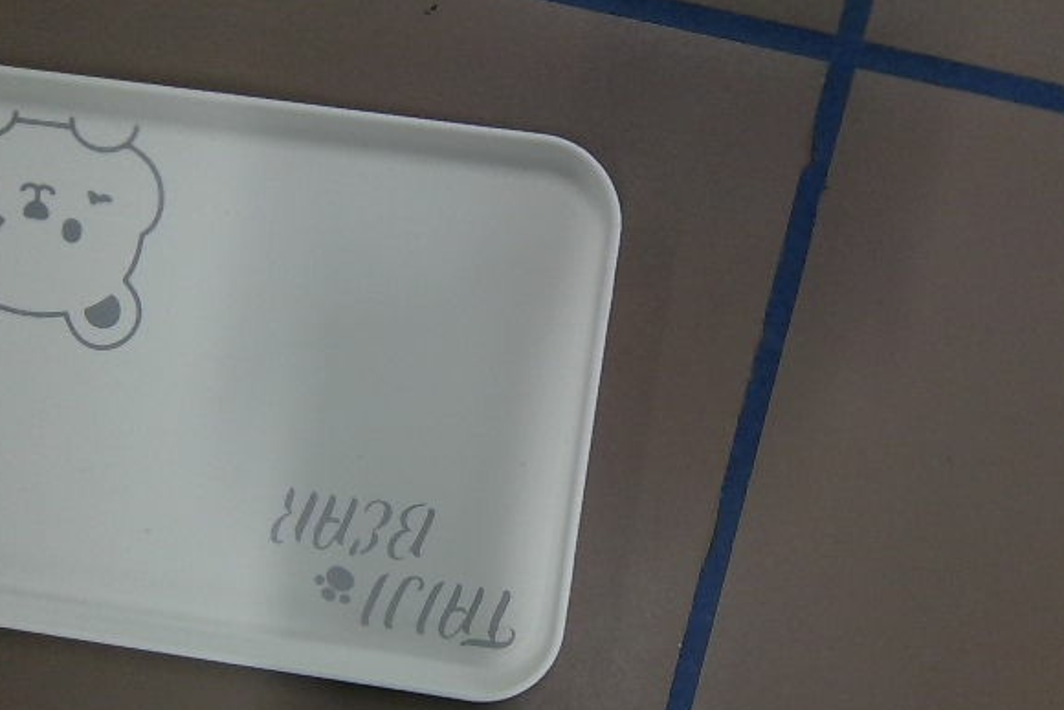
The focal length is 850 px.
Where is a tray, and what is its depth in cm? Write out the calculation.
Pixel: (288, 342)
Edges: (231, 661), (301, 104)
Size in pixels = √((301 − 231)² + (661 − 104)²) = 561 px
True size ≈ 22.4 cm
Distance = focal length × true size ÷ size in pixels = 850 × 22.4 ÷ 561 = 33.9 cm
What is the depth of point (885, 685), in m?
0.342
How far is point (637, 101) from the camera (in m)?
0.326
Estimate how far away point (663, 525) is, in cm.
33.9
